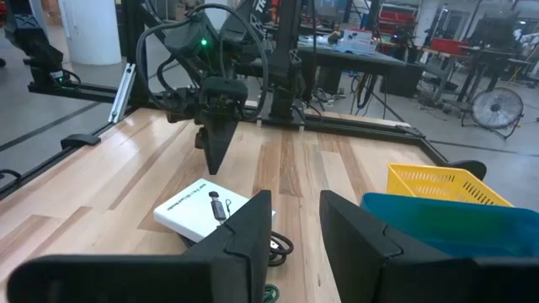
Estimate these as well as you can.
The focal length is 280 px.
**Question:** Is the small blue bin at (x=468, y=230) left or right of the gripper, and by how much in centimetres? Digits only. Count right as positive.
**Answer:** 26.9

**Question:** As viewed from the wrist camera, by how much is the small blue bin at (x=468, y=230) above or below the gripper's line in centimetres? Digits only. Count up as positive.
**Answer:** -18.0

**Question:** What advance is still needed to bring the fingertips level with the small blue bin at (x=468, y=230) in centimetres? Digits only.
**Answer:** 22.6

